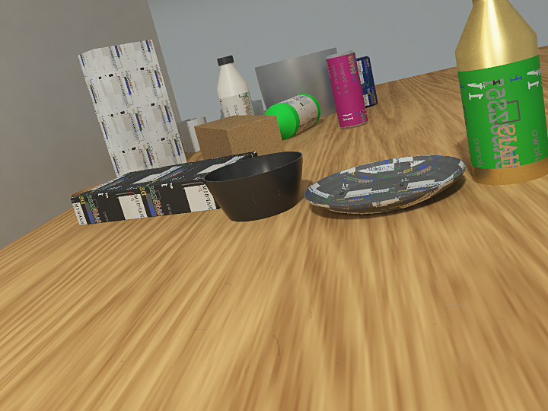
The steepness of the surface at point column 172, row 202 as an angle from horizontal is 90°.
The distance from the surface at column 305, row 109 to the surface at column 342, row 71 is 13 cm.
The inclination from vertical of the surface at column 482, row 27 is 30°.
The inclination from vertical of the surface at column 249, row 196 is 18°.
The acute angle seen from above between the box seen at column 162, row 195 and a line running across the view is 24°.
